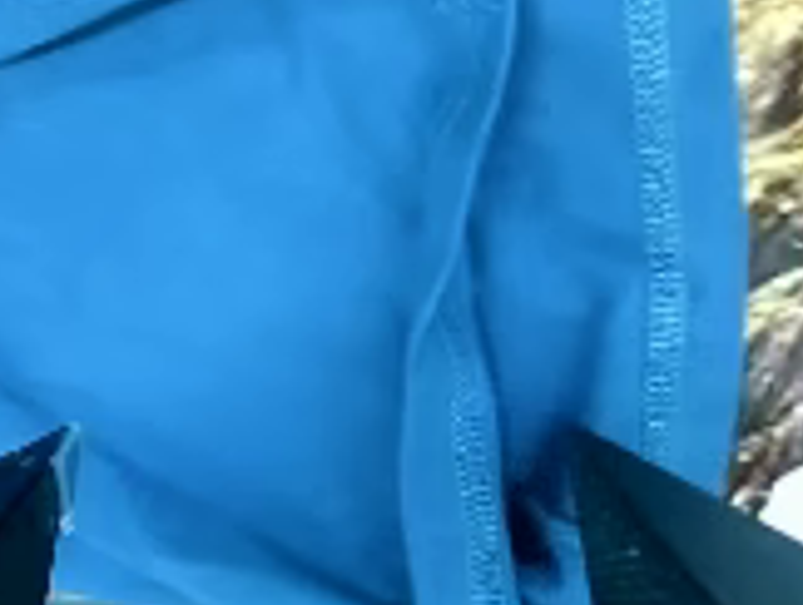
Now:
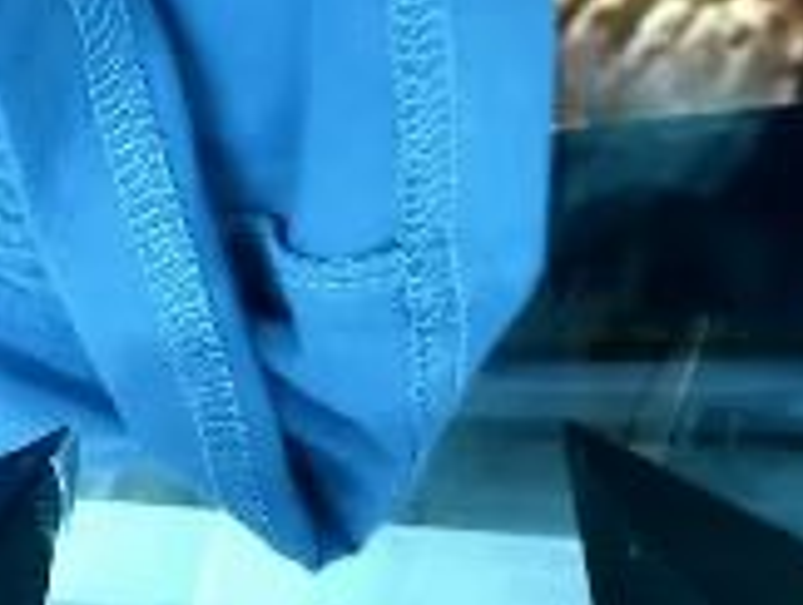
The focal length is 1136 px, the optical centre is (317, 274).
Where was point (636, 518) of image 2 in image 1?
on the gripper
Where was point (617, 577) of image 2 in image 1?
on the gripper
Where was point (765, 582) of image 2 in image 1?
on the gripper
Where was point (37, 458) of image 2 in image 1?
on the gripper
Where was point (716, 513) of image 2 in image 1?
on the gripper
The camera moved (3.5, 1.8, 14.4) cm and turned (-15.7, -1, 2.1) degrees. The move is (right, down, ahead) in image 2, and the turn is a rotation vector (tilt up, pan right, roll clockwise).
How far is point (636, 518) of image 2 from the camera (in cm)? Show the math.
Match in image 1: it moves with the camera, so can't triangulate
Depth: about 15.9 cm
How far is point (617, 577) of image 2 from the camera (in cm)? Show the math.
Match in image 1: it moves with the camera, so can't triangulate
Depth: about 17.0 cm
